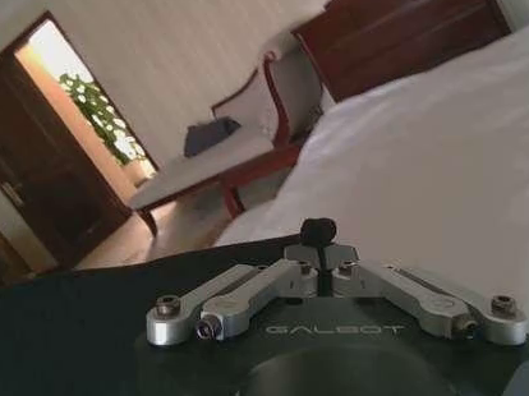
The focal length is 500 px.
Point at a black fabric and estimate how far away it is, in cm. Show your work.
Position in the image: (203, 136)
Edge pixels: (184, 145), (234, 120)
Size in pixels = sqrt((234 - 184)^2 + (145 - 120)^2) = 56 px
Actual size ≈ 46.4 cm
Distance from the camera = focal length * actual size / size in pixels = 500 * 46.4 / 56 = 414.3 cm
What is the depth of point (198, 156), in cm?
398.4
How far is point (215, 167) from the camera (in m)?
3.55
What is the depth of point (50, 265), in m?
4.69
